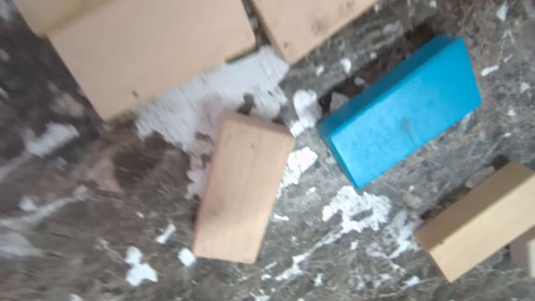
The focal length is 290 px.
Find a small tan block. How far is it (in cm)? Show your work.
Position in the image: (503, 206)
Edges: (467, 194), (505, 245)
Apparent size = √((505 - 467)² + (245 - 194)²) = 64 px
Actual size ≈ 3.1 cm
Distance from the camera = focal length · actual size / apparent size = 290 · 3.1 / 64 = 14.0 cm
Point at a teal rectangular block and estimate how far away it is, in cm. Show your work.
Position in the image: (427, 94)
Edges: (383, 77), (429, 141)
Apparent size = √((429 - 383)² + (141 - 77)²) = 79 px
Actual size ≈ 3.1 cm
Distance from the camera = focal length · actual size / apparent size = 290 · 3.1 / 79 = 11.4 cm
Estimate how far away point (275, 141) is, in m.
0.111
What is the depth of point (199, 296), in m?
0.155
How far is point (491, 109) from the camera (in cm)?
13.6
